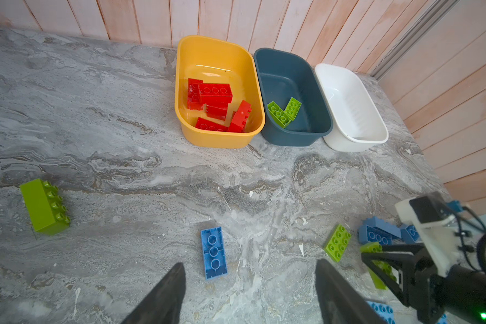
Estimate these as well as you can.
Q: In 3D, how far are the fingertips from the lime green lego at column 337, row 243? (Unit: inches) Roughly is fine.
A: 12
Q: Along the tool's pointing axis, how far past the tip is the blue lego at column 215, row 265? (Unit: inches) Roughly is fine.
A: 5
Q: How far left/right must the TCP travel to sit in line with the blue lego at column 215, row 265? (Unit: inches) Roughly is fine. Use signs: + is left.
A: 2
